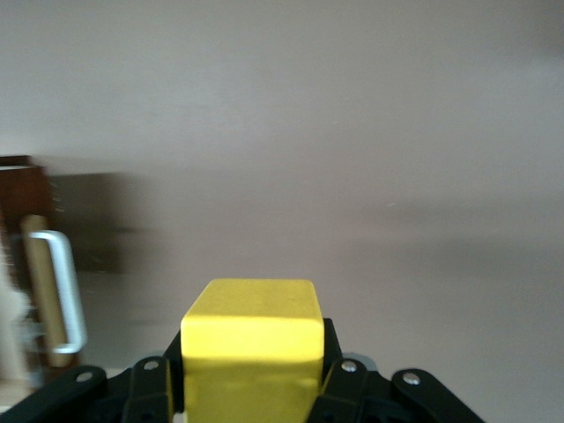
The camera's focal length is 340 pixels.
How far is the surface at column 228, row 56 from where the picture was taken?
484 mm
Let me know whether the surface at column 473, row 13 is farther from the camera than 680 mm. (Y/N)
N
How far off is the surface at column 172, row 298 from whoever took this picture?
580 mm
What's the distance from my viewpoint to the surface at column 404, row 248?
507 mm
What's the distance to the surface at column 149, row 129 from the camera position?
522 mm
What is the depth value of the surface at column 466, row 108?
456 mm
